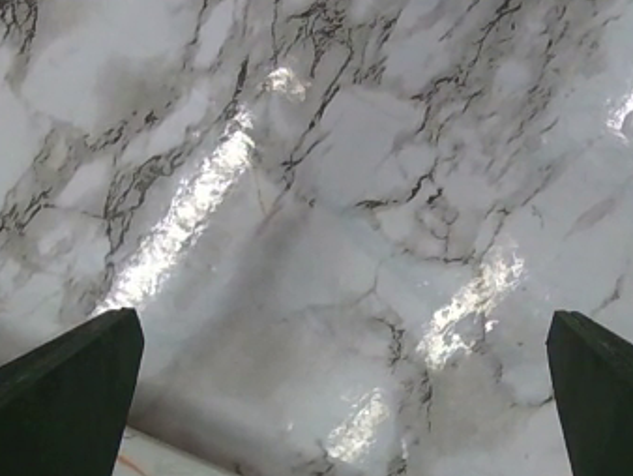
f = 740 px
(1) What's the distance from my viewpoint to the point at (148, 184)? A rough figure will do.
Solution: 250 millimeters
(2) Give an estimate of the distance between the point at (560, 253) and the point at (291, 57). A rough figure will do.
Solution: 112 millimeters
(3) I want to know how far the point at (534, 2) is from the camera. A rough figure will do.
Solution: 227 millimeters
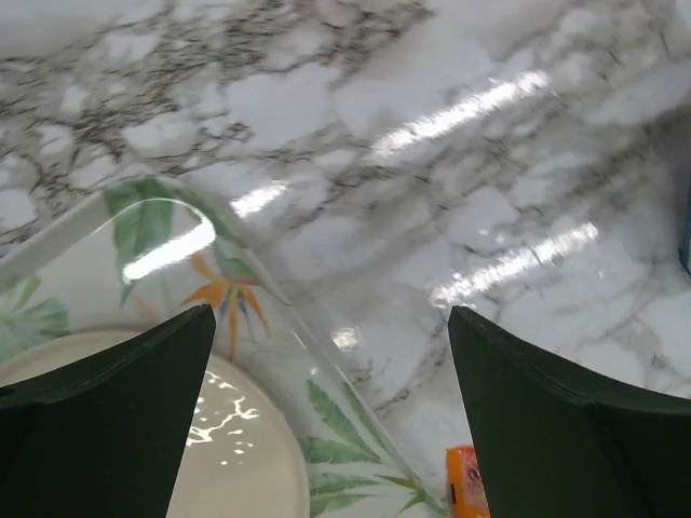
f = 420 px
(4) What's the distance from my viewpoint to the point at (626, 368)? A rough figure will do.
Solution: 272 millimeters
(5) Give an estimate of the distance between the point at (626, 368) and the point at (255, 490). A rough figure will do.
Solution: 247 millimeters
(6) I want to know how far the point at (227, 109) is from the camera. A rough figure will do.
Solution: 234 millimeters
